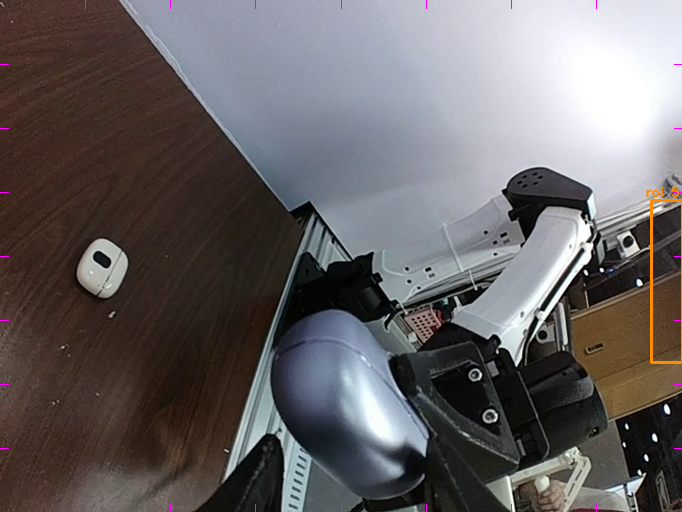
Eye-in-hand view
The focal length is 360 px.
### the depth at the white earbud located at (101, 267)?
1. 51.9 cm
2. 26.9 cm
2

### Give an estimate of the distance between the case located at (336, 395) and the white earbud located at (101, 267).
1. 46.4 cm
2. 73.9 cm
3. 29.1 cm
3

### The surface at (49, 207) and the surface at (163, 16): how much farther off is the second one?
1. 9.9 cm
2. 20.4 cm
2

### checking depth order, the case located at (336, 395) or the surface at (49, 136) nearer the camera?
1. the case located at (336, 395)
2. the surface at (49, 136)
1

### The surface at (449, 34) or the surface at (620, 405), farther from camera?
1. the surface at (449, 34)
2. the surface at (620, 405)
2

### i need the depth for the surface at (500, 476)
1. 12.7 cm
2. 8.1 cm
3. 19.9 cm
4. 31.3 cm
1

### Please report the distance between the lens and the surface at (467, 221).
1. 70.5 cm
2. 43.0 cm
2

